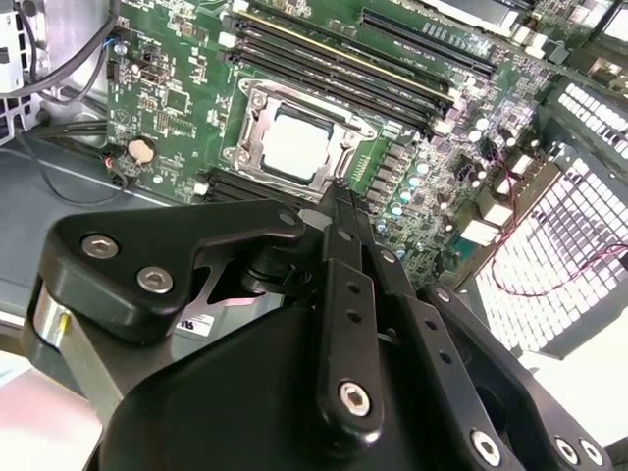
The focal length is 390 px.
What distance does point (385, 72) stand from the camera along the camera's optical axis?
249 millimetres

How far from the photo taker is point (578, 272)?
20.1cm

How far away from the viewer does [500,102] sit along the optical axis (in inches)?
10.11

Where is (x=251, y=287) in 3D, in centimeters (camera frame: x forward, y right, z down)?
(10.7, -1.7, 1.5)

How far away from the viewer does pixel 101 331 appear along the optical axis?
7.0 cm

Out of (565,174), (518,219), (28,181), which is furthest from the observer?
(28,181)

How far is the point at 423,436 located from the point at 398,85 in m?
0.230

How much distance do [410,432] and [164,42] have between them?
276 mm

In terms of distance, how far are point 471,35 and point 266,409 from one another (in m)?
0.250

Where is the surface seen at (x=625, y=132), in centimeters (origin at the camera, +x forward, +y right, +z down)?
(18.0, 14.7, -4.7)

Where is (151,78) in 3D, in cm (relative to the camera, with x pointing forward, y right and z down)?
(26.3, -10.9, -10.5)

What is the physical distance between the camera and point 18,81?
0.688 ft

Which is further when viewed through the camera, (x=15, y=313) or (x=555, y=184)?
(x=555, y=184)

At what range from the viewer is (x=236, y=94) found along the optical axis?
274 millimetres

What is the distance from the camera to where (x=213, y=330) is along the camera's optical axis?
0.258 meters

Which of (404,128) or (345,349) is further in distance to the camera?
(404,128)

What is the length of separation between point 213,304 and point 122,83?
0.247 metres

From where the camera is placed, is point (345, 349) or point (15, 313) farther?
point (15, 313)

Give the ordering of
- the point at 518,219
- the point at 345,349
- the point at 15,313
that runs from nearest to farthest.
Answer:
1. the point at 345,349
2. the point at 15,313
3. the point at 518,219

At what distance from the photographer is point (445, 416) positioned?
0.066 metres

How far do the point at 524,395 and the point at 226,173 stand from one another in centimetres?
26.7

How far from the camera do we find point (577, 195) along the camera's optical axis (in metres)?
0.224

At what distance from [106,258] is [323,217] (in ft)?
0.256
